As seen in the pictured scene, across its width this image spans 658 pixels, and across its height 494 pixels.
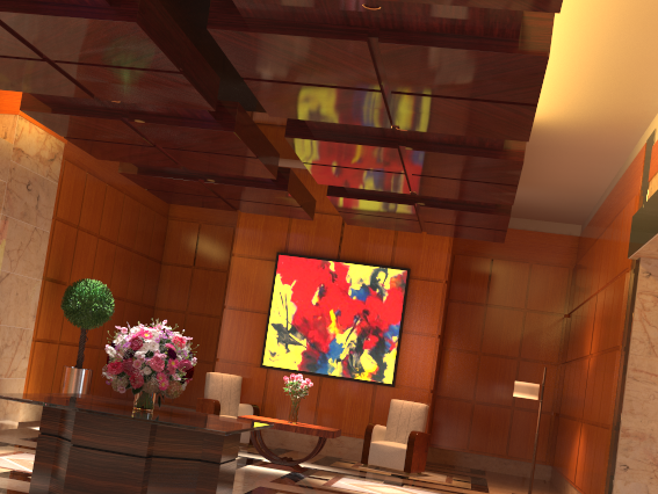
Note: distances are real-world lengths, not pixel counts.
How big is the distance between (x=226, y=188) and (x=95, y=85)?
4.37 meters

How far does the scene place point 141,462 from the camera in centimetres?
649

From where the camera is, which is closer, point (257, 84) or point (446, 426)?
point (257, 84)

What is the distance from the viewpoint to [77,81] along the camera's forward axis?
8611 millimetres

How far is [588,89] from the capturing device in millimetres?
9864

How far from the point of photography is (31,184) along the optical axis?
11693 millimetres

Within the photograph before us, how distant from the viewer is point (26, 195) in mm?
11576

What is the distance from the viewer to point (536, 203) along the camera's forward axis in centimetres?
1576

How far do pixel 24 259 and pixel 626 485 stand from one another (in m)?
6.94

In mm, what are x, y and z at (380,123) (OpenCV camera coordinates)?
(415, -1013, 8516)

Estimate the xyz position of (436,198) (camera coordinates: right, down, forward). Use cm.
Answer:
(125, -56, 1206)

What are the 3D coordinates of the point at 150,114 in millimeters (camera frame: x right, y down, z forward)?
(-1695, -1258, 9711)

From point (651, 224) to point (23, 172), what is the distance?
6693 millimetres

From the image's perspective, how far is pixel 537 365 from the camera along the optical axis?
16.8 metres

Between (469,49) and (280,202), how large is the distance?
707cm

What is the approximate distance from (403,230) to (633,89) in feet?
16.5

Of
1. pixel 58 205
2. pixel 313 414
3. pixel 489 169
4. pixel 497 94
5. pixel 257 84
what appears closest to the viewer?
pixel 497 94

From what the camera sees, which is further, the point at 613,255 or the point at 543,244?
the point at 543,244

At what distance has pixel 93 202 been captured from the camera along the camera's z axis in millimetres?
14442

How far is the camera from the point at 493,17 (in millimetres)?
6093

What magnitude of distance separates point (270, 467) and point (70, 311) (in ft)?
10.9

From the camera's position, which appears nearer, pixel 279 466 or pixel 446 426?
pixel 279 466

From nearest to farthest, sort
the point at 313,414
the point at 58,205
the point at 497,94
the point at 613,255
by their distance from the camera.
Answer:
the point at 497,94 → the point at 613,255 → the point at 58,205 → the point at 313,414
